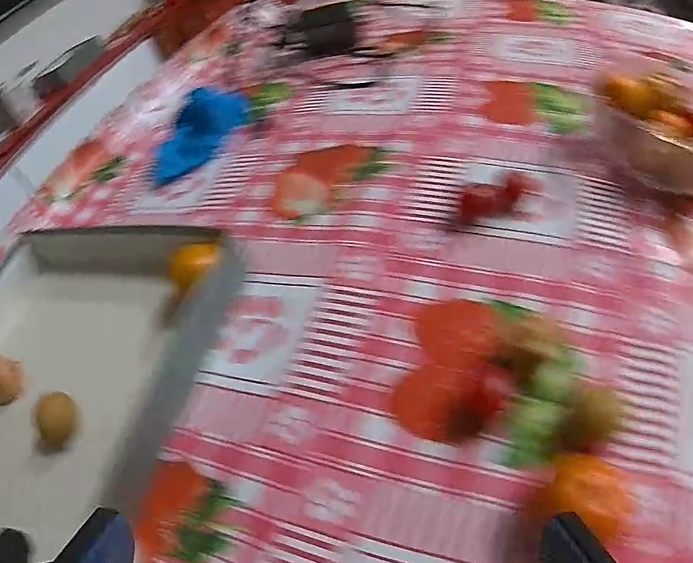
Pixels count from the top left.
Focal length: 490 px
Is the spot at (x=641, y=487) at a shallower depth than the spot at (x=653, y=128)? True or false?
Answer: True.
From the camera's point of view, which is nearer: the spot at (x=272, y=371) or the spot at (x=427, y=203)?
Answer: The spot at (x=272, y=371).
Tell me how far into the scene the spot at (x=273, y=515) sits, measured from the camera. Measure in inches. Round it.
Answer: 7 in.
